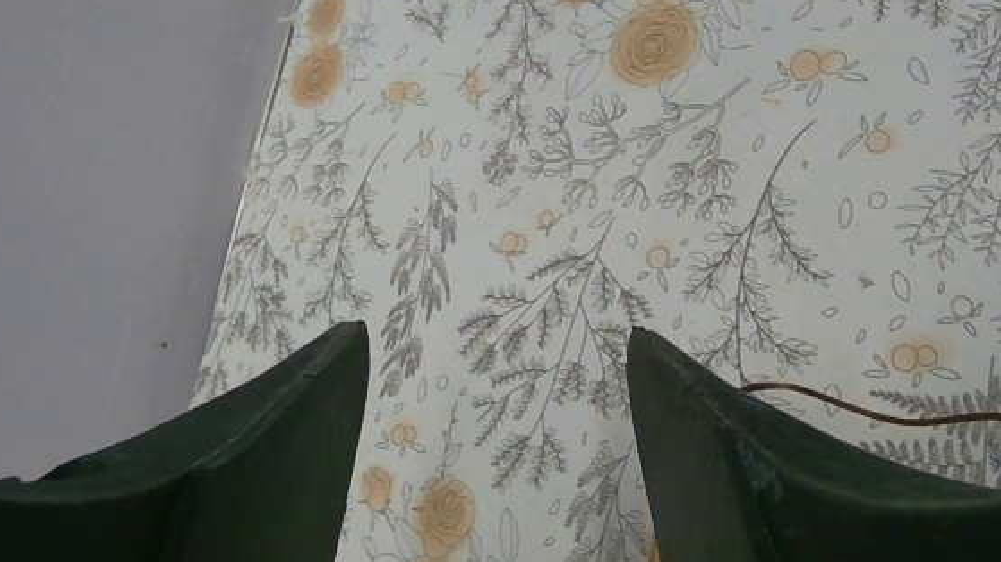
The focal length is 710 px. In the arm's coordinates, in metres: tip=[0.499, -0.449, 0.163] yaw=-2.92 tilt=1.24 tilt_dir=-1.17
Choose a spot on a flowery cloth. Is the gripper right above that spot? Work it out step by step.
Flowery cloth: pixel (754, 104)
Spot straight below the gripper: (672, 408)
Gap right in the picture ≈ 0.043 m
Gap up in the picture ≈ 0.116 m
Picture right, in the arm's axes = (cos(yaw), sin(yaw)) = (cos(-2.92), sin(-2.92)) = (-0.976, -0.220)
Picture up, in the arm's axes = (-sin(yaw), cos(yaw)) = (0.220, -0.976)
Move = gap right · picture right + gap up · picture up = 0.043 · (-0.976, -0.220) + 0.116 · (0.220, -0.976) = (-0.016, -0.123) m
New position = tip + move = (0.499, -0.449) + (-0.016, -0.123) = (0.483, -0.572) m
Distance to move = √((-0.016)² + (-0.123)²) = 0.124 m
Lined up (within 0.02 m)? 0.124 ≥ 0.02, so no
